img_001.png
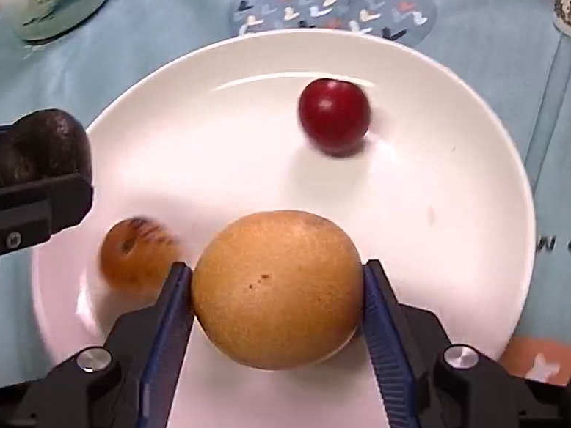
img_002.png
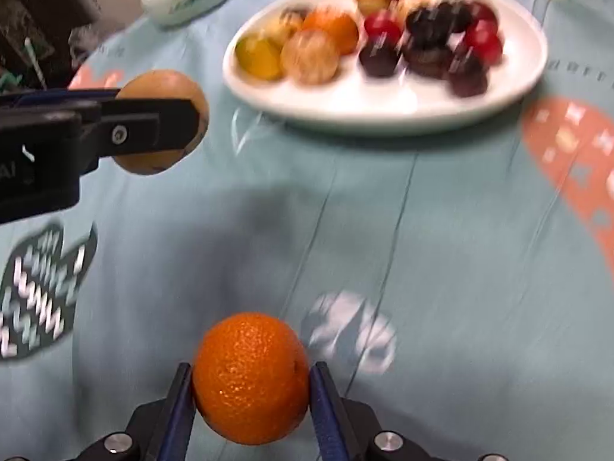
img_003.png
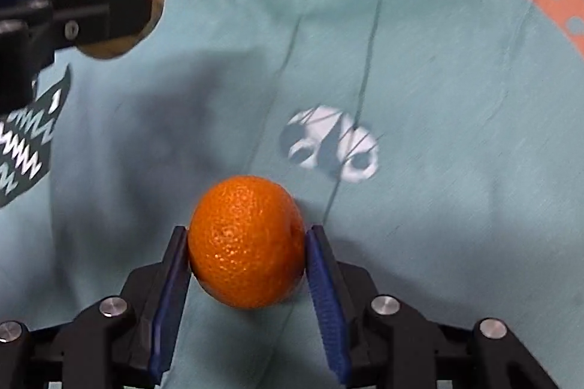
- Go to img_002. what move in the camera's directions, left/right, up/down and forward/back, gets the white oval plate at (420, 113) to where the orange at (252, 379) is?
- Left by 8.4 cm; down by 11.3 cm; back by 5.3 cm
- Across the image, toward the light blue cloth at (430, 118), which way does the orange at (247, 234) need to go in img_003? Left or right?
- Right
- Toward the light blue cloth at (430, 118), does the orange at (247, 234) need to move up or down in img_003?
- Up
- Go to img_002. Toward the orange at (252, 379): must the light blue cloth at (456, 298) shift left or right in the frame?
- Left
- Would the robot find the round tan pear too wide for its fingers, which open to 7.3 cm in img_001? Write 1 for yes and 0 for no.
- 0
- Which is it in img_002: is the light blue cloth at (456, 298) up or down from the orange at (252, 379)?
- Up
